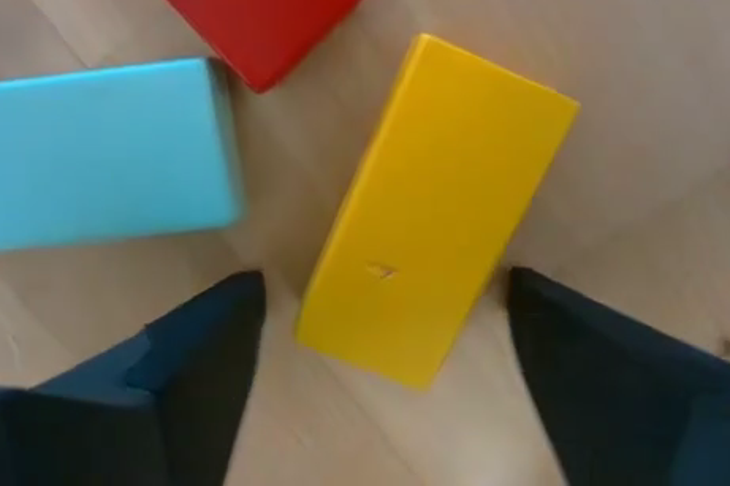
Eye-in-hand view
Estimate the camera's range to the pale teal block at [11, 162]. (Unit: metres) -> 0.095 metres
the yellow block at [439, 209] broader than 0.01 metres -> yep
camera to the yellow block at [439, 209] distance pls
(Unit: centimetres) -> 9.4 centimetres
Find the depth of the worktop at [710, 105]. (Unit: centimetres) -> 10.3 centimetres
